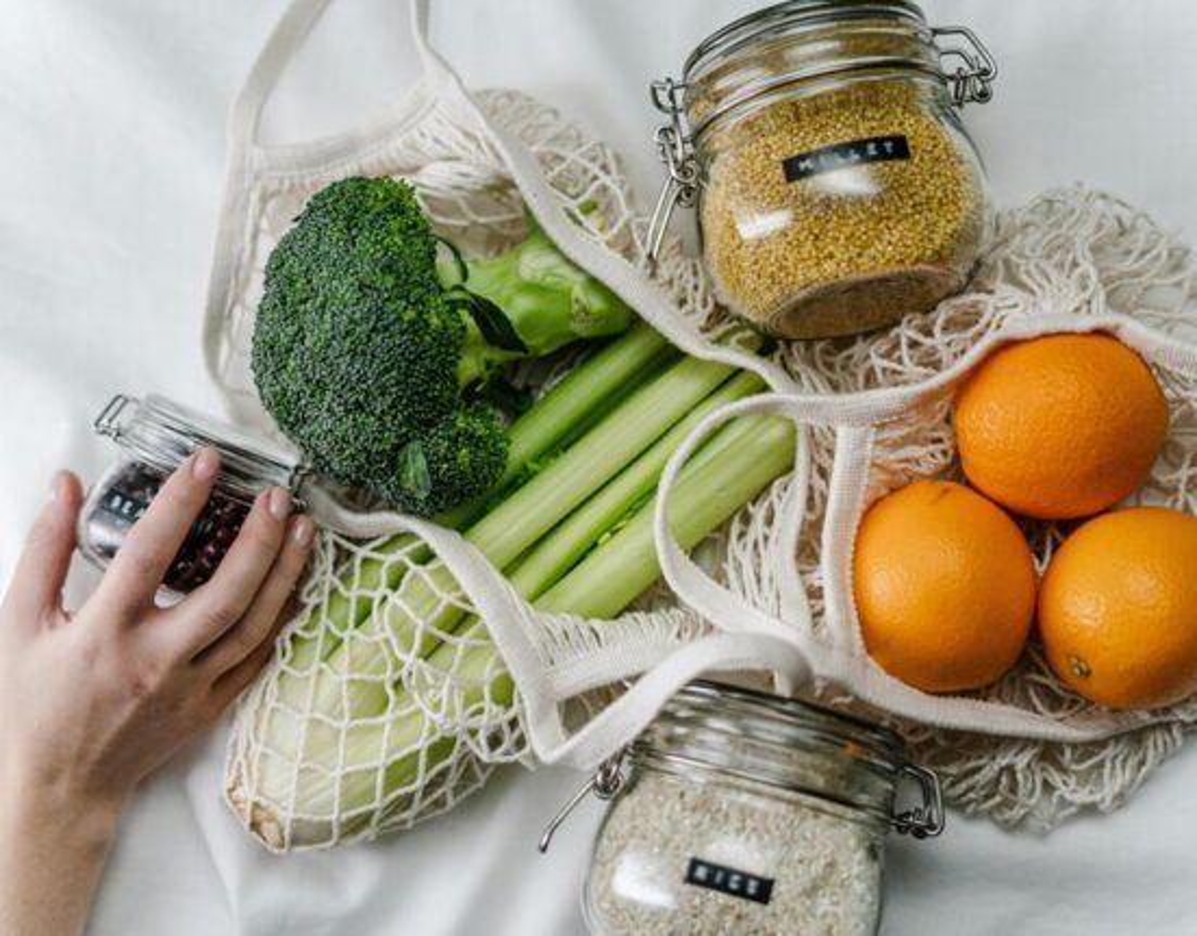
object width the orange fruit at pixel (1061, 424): 7.5 cm
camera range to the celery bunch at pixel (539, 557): 79.0 cm
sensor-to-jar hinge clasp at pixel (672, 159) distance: 77.9 cm
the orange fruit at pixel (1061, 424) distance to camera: 72.6 cm
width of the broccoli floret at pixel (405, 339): 12.2 cm
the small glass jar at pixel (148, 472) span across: 7.2 cm
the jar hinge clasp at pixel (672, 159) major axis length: 6.9 cm
